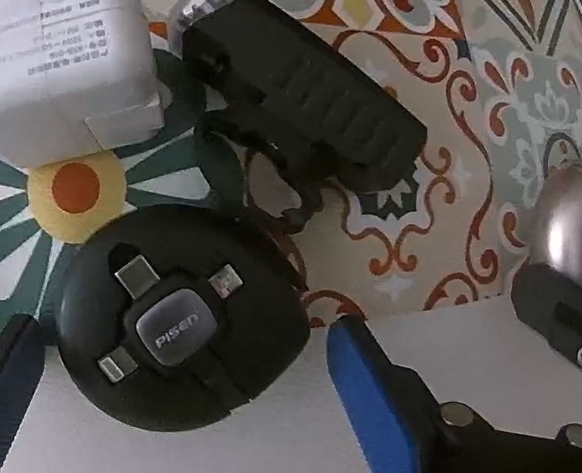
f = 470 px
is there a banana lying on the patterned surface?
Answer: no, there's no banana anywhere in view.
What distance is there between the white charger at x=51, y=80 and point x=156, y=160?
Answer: 5.0cm
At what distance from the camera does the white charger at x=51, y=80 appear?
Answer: 7.2cm
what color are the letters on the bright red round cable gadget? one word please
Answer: it's black, with whitish letters
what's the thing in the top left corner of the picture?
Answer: it's a white, boxy object with small grey print on it, maybe a charger.
